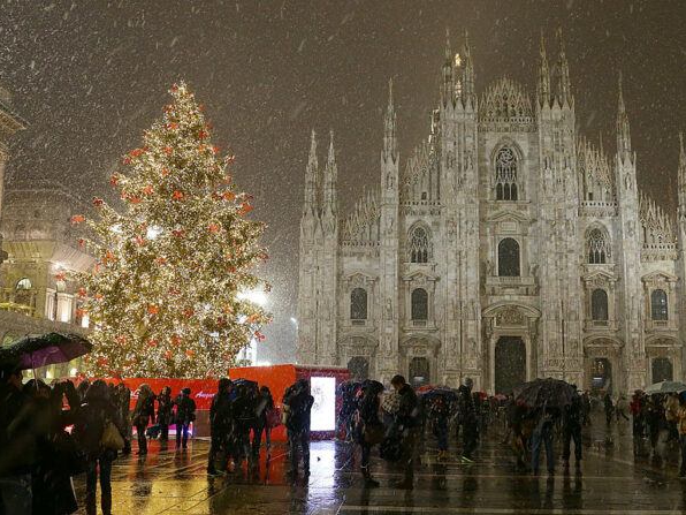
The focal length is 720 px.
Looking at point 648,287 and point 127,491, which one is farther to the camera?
point 648,287

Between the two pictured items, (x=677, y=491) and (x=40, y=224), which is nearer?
(x=677, y=491)

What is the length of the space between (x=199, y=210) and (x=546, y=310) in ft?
89.4

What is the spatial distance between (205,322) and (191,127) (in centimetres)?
556

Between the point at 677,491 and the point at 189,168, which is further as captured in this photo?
the point at 189,168

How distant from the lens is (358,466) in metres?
13.4

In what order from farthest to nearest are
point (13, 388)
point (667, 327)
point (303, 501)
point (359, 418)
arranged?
1. point (667, 327)
2. point (359, 418)
3. point (303, 501)
4. point (13, 388)

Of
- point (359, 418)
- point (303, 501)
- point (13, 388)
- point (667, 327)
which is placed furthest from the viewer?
point (667, 327)

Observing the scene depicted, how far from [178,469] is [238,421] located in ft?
4.70

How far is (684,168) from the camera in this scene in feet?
143

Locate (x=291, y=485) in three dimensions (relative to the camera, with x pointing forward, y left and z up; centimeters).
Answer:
(1069, 75, -336)

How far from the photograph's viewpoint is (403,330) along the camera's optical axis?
141 ft

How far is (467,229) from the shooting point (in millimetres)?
42795

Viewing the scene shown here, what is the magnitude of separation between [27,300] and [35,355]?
128 ft

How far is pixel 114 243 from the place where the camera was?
20563 millimetres

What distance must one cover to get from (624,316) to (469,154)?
13.3 metres

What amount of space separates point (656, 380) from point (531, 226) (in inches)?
469

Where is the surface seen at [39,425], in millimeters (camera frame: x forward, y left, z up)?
(5755, 2357, -1308)

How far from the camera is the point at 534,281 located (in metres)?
43.2

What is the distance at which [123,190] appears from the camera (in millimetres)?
20565

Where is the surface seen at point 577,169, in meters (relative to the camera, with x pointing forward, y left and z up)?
(44.18, -14.55, 5.44)

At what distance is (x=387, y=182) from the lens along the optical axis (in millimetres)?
43263

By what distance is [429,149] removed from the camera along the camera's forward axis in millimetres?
54853
